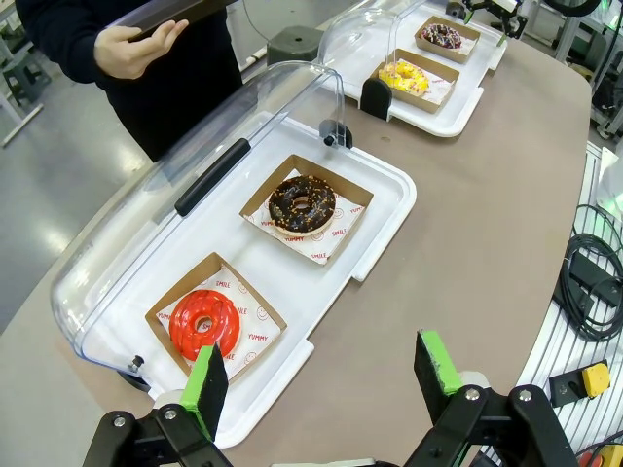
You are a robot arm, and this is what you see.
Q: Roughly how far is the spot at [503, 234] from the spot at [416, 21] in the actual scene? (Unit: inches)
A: 23.8 inches
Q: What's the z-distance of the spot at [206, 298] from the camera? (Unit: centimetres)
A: 42.6 centimetres
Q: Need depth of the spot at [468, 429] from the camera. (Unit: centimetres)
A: 8.2 centimetres
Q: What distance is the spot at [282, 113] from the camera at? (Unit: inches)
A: 14.1 inches
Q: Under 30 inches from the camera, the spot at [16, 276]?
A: nope
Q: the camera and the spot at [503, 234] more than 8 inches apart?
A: yep
